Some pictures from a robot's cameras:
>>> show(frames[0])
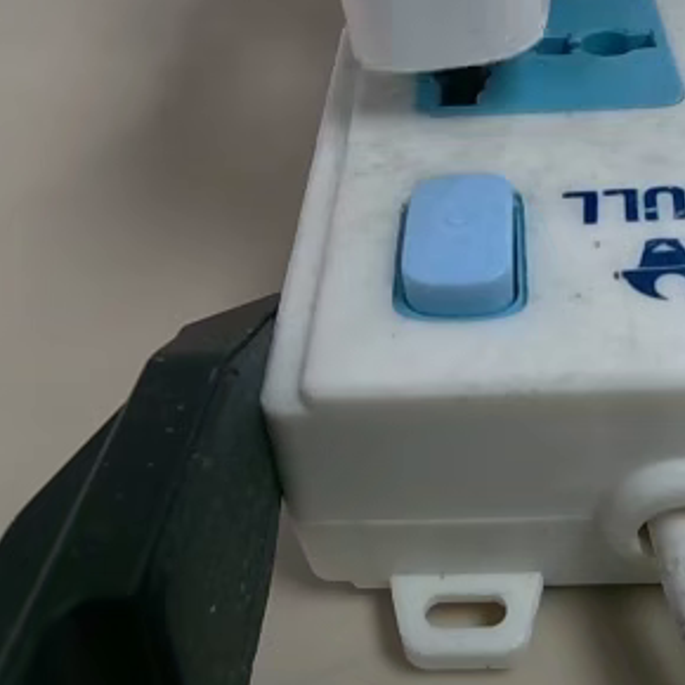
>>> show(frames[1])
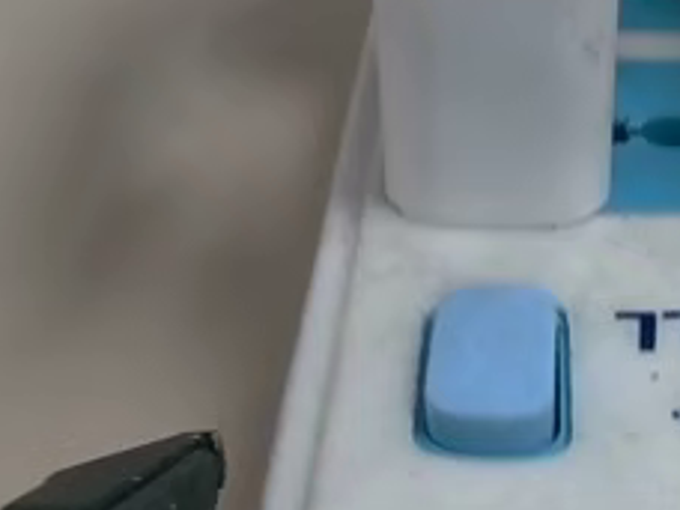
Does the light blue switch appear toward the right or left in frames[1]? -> right
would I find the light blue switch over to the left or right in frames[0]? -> right
